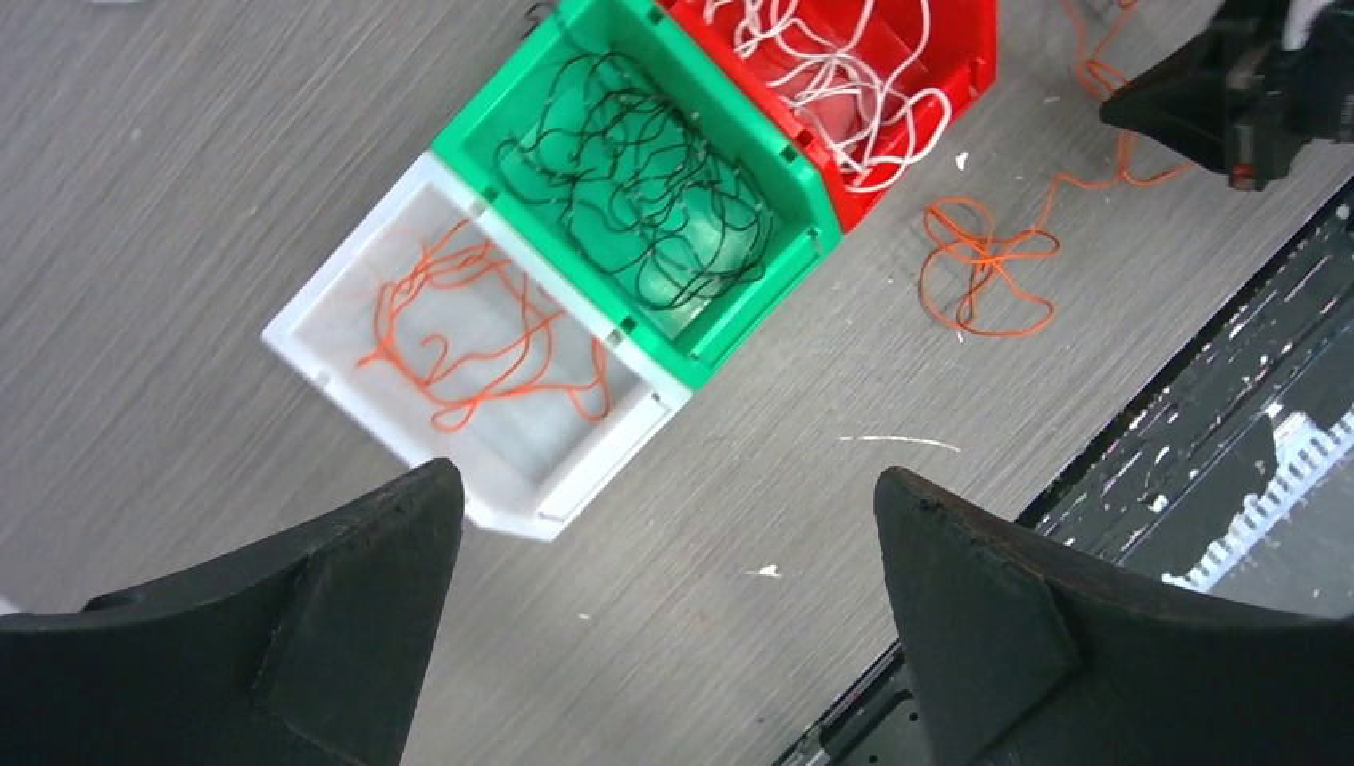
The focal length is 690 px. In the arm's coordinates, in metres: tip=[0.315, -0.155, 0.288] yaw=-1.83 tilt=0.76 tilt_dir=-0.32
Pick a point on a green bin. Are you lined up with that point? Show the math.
Green bin: pixel (479, 122)
Spot straight below the gripper: (648, 376)
Gap right in the image: about -0.077 m
Gap up in the image: about 0.119 m
Image right, in the arm's axes = (cos(yaw), sin(yaw)) = (cos(-1.83), sin(-1.83)) = (-0.256, -0.967)
Image up, in the arm's axes = (-sin(yaw), cos(yaw)) = (0.967, -0.256)
Move = gap right * image right + gap up * image up = -0.077 * (-0.256, -0.967) + 0.119 * (0.967, -0.256) = (0.135, 0.044) m
New position = tip + move = (0.315, -0.155) + (0.135, 0.044) = (0.450, -0.111) m
Distance to move = sqrt(0.135^2 + 0.044^2) = 0.142 m
Lined up (within 0.02 m)? 0.142 >= 0.02, so no
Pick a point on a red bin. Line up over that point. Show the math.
Red bin: pixel (968, 66)
Spot straight below the gripper: (648, 376)
Gap right in the image: about 0.169 m
Gap up in the image: about 0.161 m
Image right, in the arm's axes = (cos(yaw), sin(yaw)) = (cos(-1.83), sin(-1.83)) = (-0.256, -0.967)
Image up, in the arm's axes = (-sin(yaw), cos(yaw)) = (0.967, -0.256)
Move = gap right * image right + gap up * image up = 0.169 * (-0.256, -0.967) + 0.161 * (0.967, -0.256) = (0.112, -0.205) m
New position = tip + move = (0.315, -0.155) + (0.112, -0.205) = (0.427, -0.360) m
Distance to move = sqrt(0.112^2 + (-0.205)^2) = 0.234 m
Lined up to begin with (within 0.02 m)? 0.234 >= 0.02, so no
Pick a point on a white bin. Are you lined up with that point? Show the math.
White bin: pixel (304, 334)
Spot straight below the gripper: (648, 376)
Gap right in the image: about -0.167 m
Gap up in the image: about 0.022 m
Image right, in the arm's axes = (cos(yaw), sin(yaw)) = (cos(-1.83), sin(-1.83)) = (-0.256, -0.967)
Image up, in the arm's axes = (-sin(yaw), cos(yaw)) = (0.967, -0.256)
Move = gap right * image right + gap up * image up = -0.167 * (-0.256, -0.967) + 0.022 * (0.967, -0.256) = (0.064, 0.156) m
New position = tip + move = (0.315, -0.155) + (0.064, 0.156) = (0.379, 0.001) m
Distance to move = sqrt(0.064^2 + 0.156^2) = 0.169 m
Lined up (within 0.02 m)? 0.169 >= 0.02, so no
